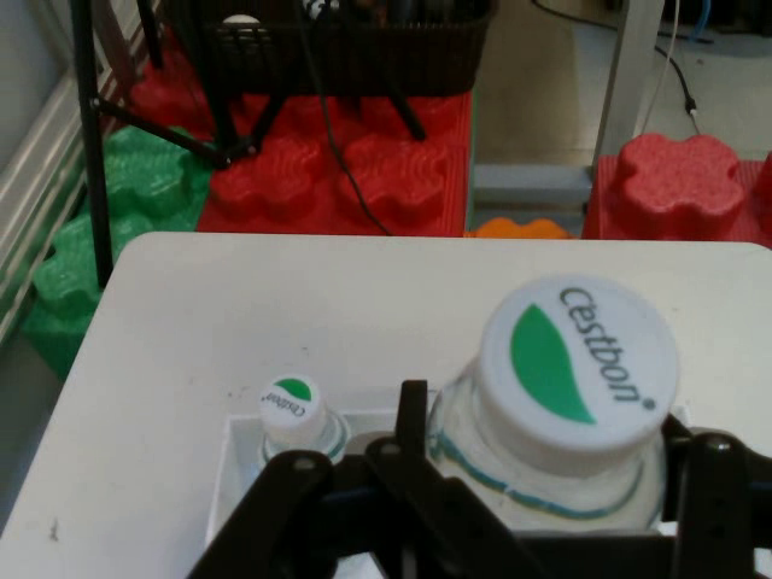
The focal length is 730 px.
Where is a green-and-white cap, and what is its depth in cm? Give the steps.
Location: (293, 410)
Endpoints: (261, 411), (326, 411)
Span in pixels = 326 - 261 = 65 px
True span ≈ 3.2 cm
Depth = focal length * true span / span in pixels = 730 * 3.2 / 65 = 35.9 cm
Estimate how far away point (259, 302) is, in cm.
65.1
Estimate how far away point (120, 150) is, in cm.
89.5
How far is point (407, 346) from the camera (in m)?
0.608
